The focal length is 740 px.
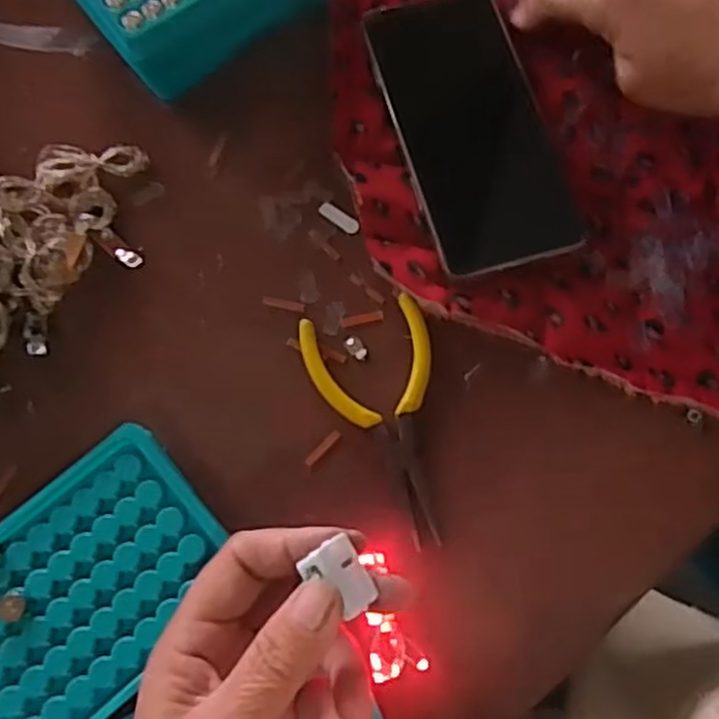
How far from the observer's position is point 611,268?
1.217 ft

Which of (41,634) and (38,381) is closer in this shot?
(41,634)

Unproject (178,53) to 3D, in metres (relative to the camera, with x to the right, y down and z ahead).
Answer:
(-0.097, -0.165, 0.404)

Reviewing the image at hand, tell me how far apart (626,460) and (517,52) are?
0.758 feet

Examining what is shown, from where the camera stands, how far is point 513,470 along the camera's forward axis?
348 millimetres

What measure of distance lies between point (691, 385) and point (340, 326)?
17.7 cm

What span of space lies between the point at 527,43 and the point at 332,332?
19.8 centimetres

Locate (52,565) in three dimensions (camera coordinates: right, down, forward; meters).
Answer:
(-0.132, 0.089, 0.329)

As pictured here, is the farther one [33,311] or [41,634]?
[33,311]

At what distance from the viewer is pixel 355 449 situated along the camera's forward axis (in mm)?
356

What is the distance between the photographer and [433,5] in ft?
1.343

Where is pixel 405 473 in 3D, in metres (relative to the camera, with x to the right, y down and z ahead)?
(0.022, 0.054, 0.349)

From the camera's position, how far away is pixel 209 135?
415 mm

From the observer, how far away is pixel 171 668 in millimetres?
266

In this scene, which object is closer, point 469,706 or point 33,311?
point 469,706

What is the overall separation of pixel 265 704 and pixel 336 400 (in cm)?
14.8

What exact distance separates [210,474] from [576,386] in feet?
0.599

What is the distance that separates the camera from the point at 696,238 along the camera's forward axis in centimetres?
37.4

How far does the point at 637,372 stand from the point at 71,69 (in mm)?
361

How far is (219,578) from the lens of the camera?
0.281 meters

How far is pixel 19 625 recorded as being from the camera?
0.321m
